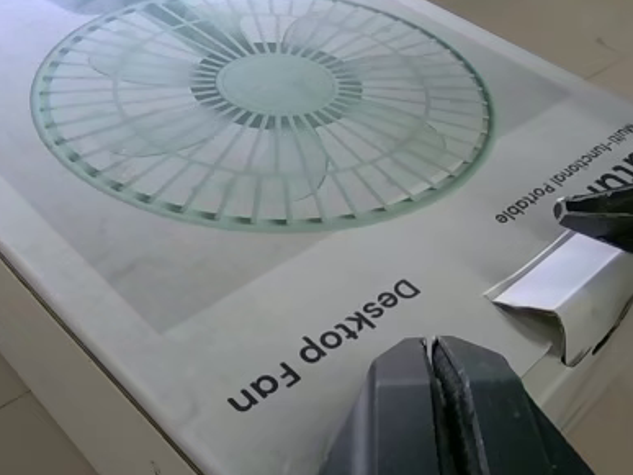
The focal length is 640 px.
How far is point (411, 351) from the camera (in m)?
0.10
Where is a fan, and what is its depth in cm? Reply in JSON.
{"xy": [231, 110], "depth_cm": 15.5}
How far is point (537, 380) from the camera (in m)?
0.12
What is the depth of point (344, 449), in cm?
7.9
